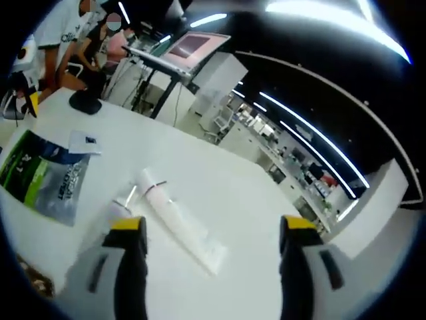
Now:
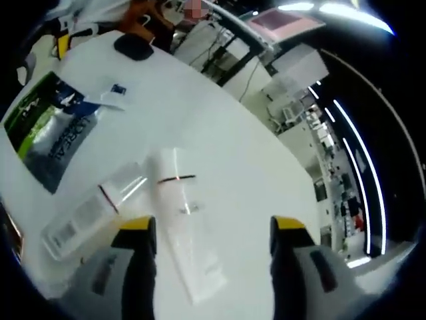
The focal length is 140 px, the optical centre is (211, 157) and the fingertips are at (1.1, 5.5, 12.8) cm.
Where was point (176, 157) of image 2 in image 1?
[148, 172]
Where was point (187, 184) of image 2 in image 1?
[164, 187]
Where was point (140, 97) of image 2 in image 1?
[108, 142]
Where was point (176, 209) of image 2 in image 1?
[163, 206]
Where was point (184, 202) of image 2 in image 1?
[166, 200]
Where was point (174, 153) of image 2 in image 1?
[145, 170]
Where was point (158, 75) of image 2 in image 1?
[113, 124]
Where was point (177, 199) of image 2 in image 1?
[160, 198]
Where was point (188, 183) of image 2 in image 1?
[164, 186]
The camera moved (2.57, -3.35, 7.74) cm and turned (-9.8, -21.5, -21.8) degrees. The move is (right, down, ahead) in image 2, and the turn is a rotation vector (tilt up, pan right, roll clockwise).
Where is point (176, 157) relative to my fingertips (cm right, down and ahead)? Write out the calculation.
In image 1: (148, 172)
Lens distortion: too large to triangulate
Depth by eye ≈ 14.7 cm
Right of the camera = (x − centre x) × depth / focal length = (176 − 211) × 14.7 / 140 = -3.7 cm
Down from the camera = (y − centre y) × depth / focal length = (157 − 157) × 14.7 / 140 = 0.0 cm
From the fingertips = (right, down, depth) − fingertips = (-3.7, 0.0, 14.7) − (1.1, 5.5, 12.8) = (-4.8, -5.5, 1.9) cm
Would the fingertips close on that exact spot? no
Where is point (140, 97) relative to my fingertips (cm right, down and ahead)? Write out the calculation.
In image 1: (108, 142)
Lens distortion: too large to triangulate
Depth by eye ≈ 17.0 cm
Right of the camera ≈ -10.3 cm
Down from the camera ≈ -8.7 cm
From the fingertips = (right, down, depth) − fingertips = (-10.3, -8.7, 17.0) − (1.1, 5.5, 12.8) = (-11.4, -14.2, 4.2) cm
Would the fingertips close on that exact spot? no
